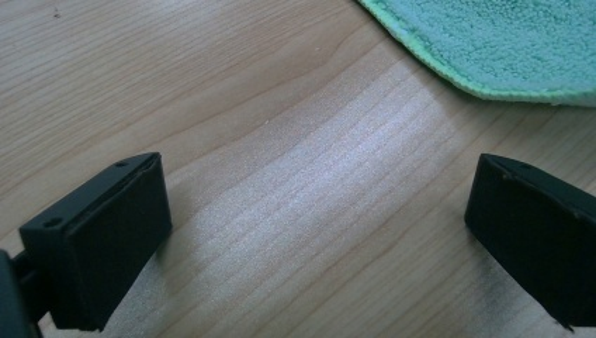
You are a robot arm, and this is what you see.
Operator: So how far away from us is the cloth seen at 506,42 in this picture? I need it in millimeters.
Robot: 122 mm.
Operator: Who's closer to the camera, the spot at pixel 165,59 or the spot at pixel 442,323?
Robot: The spot at pixel 442,323.
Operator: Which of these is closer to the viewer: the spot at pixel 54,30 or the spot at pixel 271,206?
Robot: The spot at pixel 271,206.
